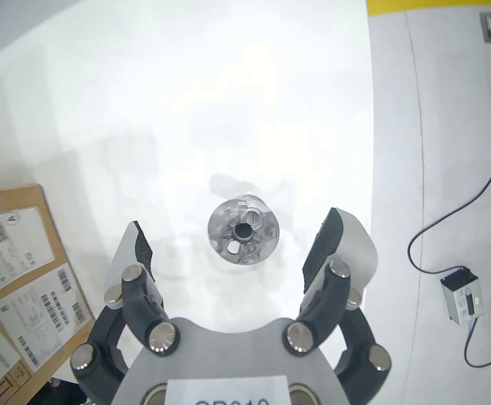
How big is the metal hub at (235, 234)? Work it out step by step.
Physical size ≈ 5.6 cm
Endpoints: (212, 246), (274, 216)
Apparent size = √((274 - 212)² + (246 - 216)²) = 69 px
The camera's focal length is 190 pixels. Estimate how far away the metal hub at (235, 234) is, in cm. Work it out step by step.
Distance from the camera = focal length × physical size / apparent size = 190 × 5.6 / 69 = 15.4 cm
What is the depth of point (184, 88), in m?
0.178
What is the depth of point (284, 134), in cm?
17.8
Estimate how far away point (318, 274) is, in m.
0.079
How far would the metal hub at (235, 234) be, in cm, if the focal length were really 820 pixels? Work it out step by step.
Distance from the camera = focal length × physical size / apparent size = 820 × 5.6 / 69 = 66.6 cm
